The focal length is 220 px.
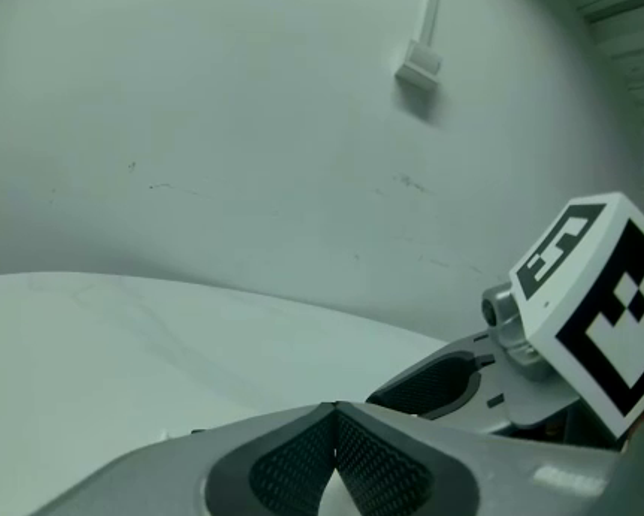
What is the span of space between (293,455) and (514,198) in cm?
77.0

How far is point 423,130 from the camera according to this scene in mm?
457

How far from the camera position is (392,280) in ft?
1.664

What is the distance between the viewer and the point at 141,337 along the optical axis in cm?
22.7

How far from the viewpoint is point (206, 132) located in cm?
40.0

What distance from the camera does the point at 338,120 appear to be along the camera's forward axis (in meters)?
0.431

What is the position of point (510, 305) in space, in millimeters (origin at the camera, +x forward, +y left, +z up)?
(96, -100, -23)

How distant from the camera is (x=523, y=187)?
0.522 metres

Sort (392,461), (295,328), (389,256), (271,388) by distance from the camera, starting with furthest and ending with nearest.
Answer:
(389,256) > (295,328) > (271,388) > (392,461)

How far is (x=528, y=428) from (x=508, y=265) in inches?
28.04

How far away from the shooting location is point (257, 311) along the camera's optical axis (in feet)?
1.261

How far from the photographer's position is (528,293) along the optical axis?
71 millimetres

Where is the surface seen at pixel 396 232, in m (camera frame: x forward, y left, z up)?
(0.489, -0.165, 0.059)

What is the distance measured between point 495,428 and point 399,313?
19.27 inches

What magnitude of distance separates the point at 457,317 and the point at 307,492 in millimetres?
636

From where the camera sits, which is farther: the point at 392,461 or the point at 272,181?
the point at 272,181

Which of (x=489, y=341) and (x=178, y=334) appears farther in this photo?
(x=178, y=334)

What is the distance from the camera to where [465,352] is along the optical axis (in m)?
0.129

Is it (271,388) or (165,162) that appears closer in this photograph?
(271,388)

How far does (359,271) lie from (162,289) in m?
0.395

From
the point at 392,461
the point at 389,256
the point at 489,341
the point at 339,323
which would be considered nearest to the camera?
the point at 392,461

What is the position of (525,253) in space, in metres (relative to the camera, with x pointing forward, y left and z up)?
(0.563, -0.639, 0.036)

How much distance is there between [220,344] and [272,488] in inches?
9.69
